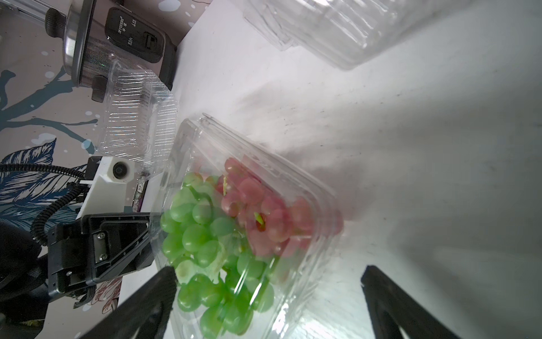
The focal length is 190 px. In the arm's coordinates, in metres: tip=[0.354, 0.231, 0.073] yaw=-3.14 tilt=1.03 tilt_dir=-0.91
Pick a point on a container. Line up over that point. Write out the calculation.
Container: pixel (138, 131)
Going straight down, the gripper lands at: (330, 262)
Error right in the picture ≈ -0.305 m
Error up in the picture ≈ 0.169 m
Picture right, in the arm's axes = (cos(yaw), sin(yaw)) = (cos(-3.14), sin(-3.14)) = (-1.000, -0.002)
Picture up, in the arm's axes = (-sin(yaw), cos(yaw)) = (0.002, -1.000)
Move = error right × picture right + error up × picture up = -0.305 × (-1.000, -0.002) + 0.169 × (0.002, -1.000) = (0.305, -0.168) m
Goal = tip + move = (0.354, 0.231) + (0.305, -0.168) = (0.659, 0.063) m
Length of the move = √(0.305² + (-0.168)²) = 0.348 m
Already lined up (within 0.02 m)? 0.348 ≥ 0.02, so no
